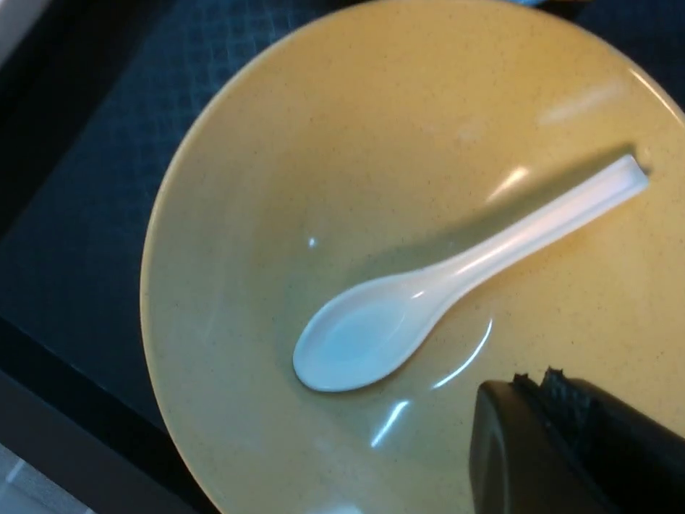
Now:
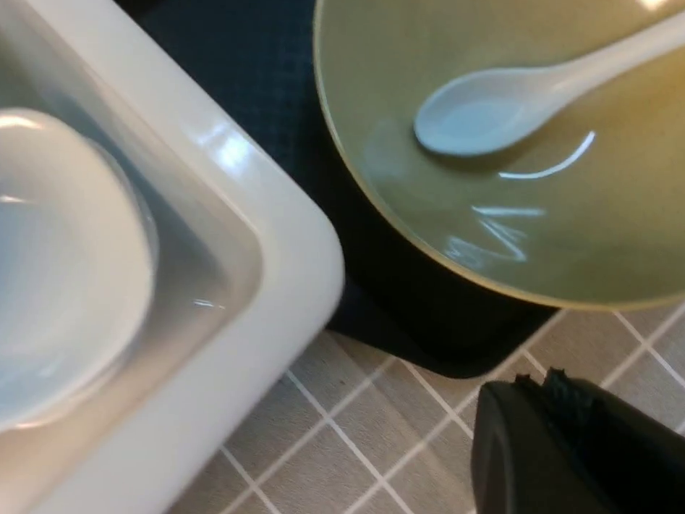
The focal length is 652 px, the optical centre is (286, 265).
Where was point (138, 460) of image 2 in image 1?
out of view
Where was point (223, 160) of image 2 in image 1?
out of view
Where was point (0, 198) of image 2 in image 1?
out of view
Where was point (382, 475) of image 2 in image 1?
out of view
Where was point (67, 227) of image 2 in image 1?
out of view
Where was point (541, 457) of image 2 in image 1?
on the gripper
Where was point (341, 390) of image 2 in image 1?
out of view
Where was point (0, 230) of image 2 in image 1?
out of view
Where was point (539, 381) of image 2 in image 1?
on the gripper
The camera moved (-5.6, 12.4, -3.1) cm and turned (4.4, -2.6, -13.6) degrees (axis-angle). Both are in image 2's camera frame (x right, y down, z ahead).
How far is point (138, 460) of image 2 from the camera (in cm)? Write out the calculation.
In image 1: out of view, so can't triangulate
Depth by eye ≈ 16.7 cm
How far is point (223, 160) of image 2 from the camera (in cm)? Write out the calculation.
In image 1: out of view, so can't triangulate
Depth by eye ≈ 19.0 cm
